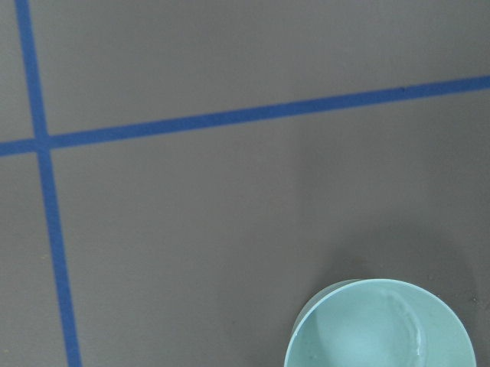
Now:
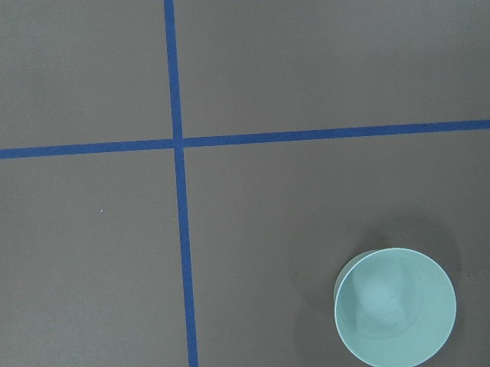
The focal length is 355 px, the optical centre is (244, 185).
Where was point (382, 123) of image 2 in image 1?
[340, 92]
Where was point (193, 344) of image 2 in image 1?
out of view
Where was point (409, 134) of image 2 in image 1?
[382, 105]
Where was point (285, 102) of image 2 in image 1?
[196, 71]
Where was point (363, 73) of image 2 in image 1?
[305, 22]
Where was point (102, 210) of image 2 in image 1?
out of view
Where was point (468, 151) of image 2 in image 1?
[470, 123]
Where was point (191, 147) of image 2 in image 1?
[62, 147]
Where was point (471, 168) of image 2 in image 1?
[477, 147]
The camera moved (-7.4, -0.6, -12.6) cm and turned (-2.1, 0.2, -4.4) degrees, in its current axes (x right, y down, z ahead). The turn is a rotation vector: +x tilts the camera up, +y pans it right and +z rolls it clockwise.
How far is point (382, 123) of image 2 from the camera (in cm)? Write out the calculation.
Same point in image 1: (340, 92)
Lens distortion: small
With the camera's turn undone = (340, 92) rotated by (2.1, -0.2, 4.4) degrees = (347, 86)
Parallax in y = 86 - 123 = -37 px
Pixels from centre = 86 - 185 = -99 px
Depth = (focal length * move down - pixels from centre * move ahead) / parallax = (355 * (-0.6) - (-99) * (-12.6)) / (-37) = (-213 - 1247.4) / (-37) = -1460.4 / (-37) = 39.5 cm
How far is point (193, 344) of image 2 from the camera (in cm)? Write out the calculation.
Same point in image 1: out of view, so can't triangulate
Estimated depth ≈ 39.1 cm
